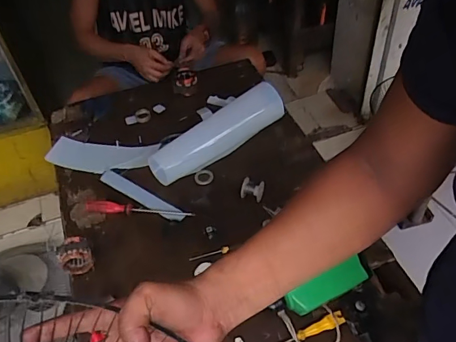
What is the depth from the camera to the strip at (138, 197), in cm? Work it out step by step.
Opposite edges: (103, 174), (182, 220)
Real size parallel to the image plane ≈ 22.0 cm
Apparent size = √((182 − 103)² + (220 − 174)²) = 91 px
Focal length ≈ 430 px
Depth = focal length × real size / apparent size = 430 × 22.0 / 91 = 104.0 cm
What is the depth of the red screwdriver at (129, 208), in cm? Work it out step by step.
Opposite edges: (85, 205), (194, 214)
Real size parallel to the image plane ≈ 25.3 cm
Apparent size = √((194 − 85)² + (214 − 205)²) = 109 px
Depth = focal length × real size / apparent size = 430 × 25.3 / 109 = 99.8 cm
